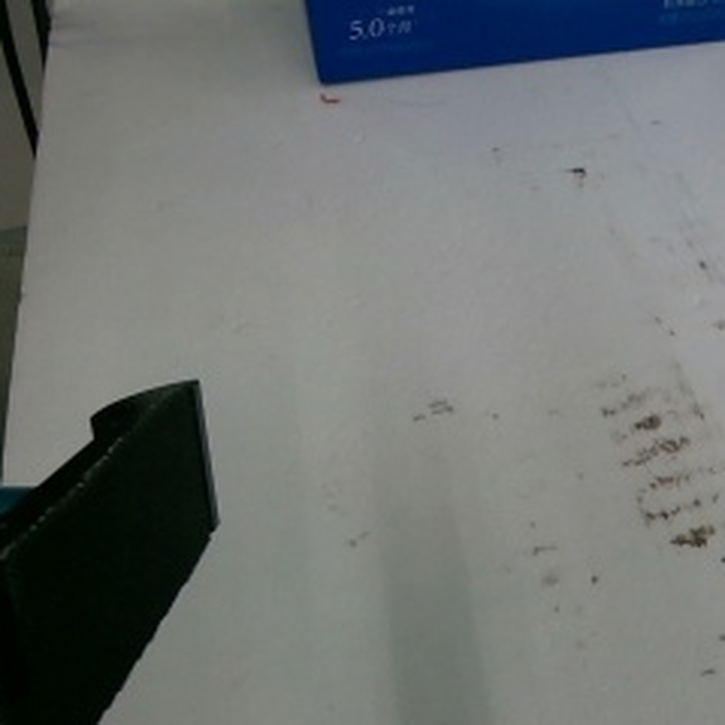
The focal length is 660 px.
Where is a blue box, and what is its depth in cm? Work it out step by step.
Location: (521, 34)
Edges: (312, 42), (693, 42)
Apparent size = 693 - 312 = 381 px
Real size ≈ 21.4 cm
Depth = focal length × real size / apparent size = 660 × 21.4 / 381 = 37.1 cm
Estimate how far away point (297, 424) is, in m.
0.251
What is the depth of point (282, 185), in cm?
31.3
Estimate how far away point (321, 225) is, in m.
0.301
